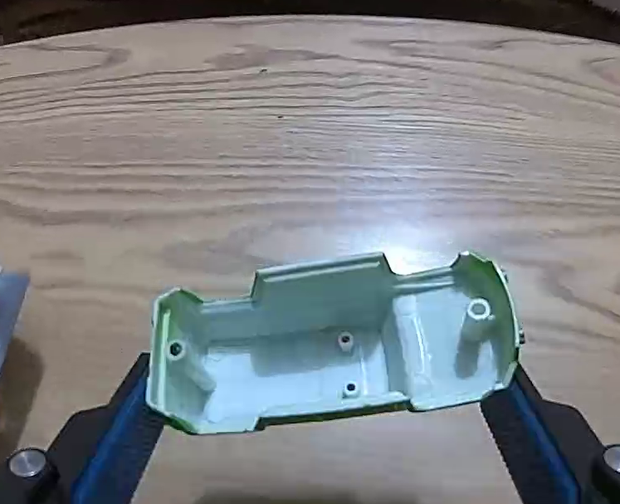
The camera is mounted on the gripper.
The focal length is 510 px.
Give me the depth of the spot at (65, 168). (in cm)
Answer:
25.3 centimeters.
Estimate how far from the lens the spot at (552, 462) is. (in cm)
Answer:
7.4 centimeters.
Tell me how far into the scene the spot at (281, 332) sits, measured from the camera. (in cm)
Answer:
11.1 centimeters.
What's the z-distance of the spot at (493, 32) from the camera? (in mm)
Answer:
307 millimeters.
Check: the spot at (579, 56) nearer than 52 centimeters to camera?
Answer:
Yep.
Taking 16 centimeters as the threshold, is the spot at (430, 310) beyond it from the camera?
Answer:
Nope.
